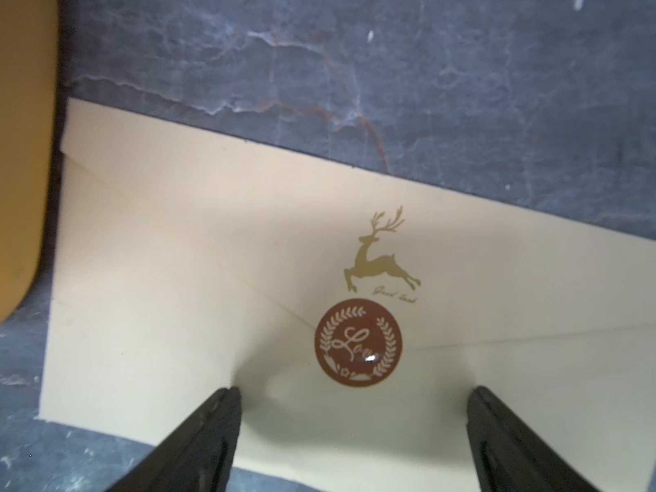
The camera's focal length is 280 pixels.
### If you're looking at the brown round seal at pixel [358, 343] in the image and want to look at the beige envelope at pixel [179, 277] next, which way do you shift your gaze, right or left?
Left.

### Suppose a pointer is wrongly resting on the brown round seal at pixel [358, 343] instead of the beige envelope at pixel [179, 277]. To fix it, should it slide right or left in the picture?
Left.

